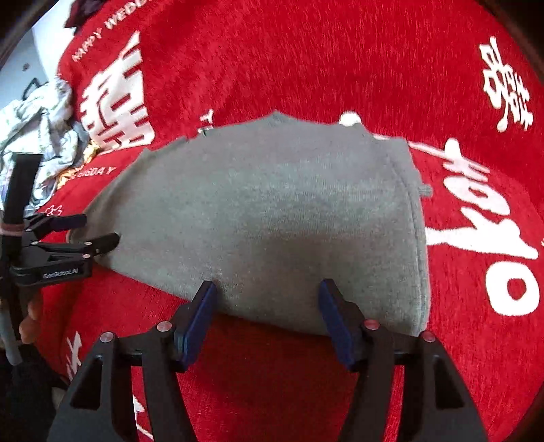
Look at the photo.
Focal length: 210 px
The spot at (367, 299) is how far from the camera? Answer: 10.5 centimeters.
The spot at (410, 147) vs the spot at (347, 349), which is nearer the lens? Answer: The spot at (347, 349).
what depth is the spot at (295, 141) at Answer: 24.0 centimeters.
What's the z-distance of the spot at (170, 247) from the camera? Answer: 16.2 centimeters.
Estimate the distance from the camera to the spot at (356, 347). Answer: 6.3 centimeters.
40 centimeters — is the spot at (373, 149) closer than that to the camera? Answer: Yes.
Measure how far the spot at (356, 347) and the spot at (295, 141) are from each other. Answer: 23.4 centimeters.
